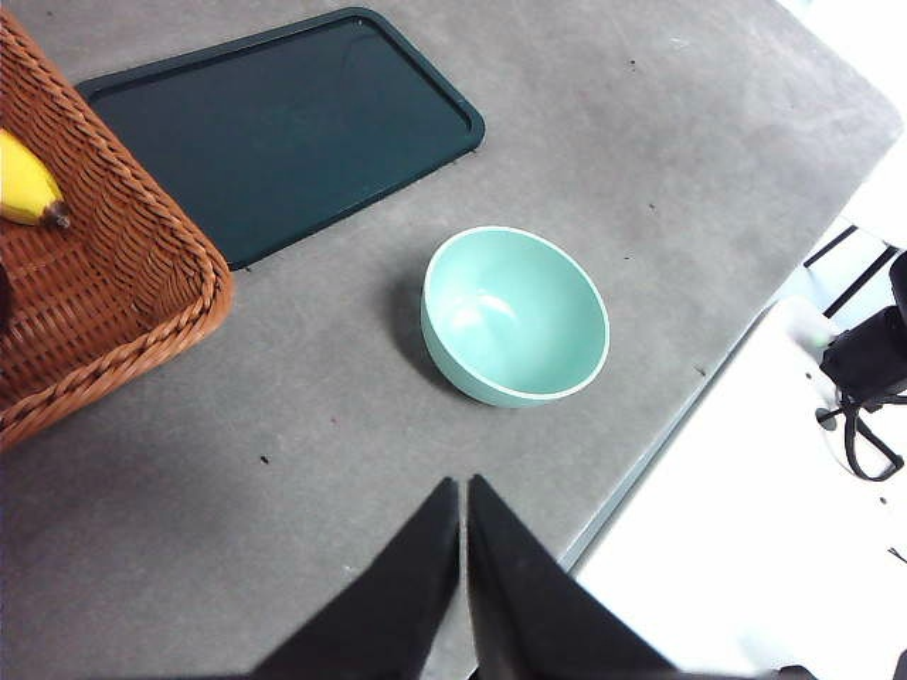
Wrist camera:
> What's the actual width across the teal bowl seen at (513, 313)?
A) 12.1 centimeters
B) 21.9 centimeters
A) 12.1 centimeters
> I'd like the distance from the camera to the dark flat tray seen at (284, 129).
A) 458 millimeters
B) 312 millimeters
A) 458 millimeters
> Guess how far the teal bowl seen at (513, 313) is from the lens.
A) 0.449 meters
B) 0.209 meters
A) 0.449 meters
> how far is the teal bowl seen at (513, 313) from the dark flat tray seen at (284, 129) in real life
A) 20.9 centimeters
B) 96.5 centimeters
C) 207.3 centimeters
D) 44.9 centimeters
A) 20.9 centimeters
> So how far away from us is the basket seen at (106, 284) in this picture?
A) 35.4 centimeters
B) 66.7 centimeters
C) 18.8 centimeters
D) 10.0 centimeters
A) 35.4 centimeters
